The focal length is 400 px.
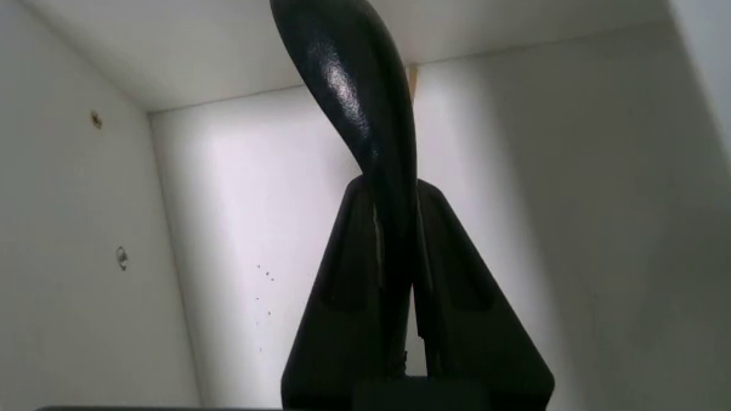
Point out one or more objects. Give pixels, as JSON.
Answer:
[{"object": "dark spoon", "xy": [340, 80]}]

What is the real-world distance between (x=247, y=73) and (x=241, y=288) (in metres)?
0.126

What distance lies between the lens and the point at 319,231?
245 millimetres

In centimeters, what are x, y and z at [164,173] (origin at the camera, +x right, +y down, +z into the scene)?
(-12.4, -2.0, 24.4)

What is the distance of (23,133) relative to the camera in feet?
0.452

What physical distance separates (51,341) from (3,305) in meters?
0.021

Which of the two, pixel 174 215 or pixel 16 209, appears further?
pixel 174 215

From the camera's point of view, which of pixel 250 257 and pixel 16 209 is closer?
pixel 16 209

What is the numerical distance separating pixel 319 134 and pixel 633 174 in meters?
0.213

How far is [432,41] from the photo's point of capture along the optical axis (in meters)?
0.240

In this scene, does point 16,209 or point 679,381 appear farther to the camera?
point 679,381

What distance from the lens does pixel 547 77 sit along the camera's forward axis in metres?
0.273

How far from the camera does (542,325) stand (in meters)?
0.250

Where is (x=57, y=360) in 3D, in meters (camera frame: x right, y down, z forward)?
(-0.101, 0.051, 0.130)

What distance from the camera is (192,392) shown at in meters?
0.221

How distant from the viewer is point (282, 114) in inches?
9.88

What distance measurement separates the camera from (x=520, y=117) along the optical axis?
10.59 inches

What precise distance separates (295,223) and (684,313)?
0.256m
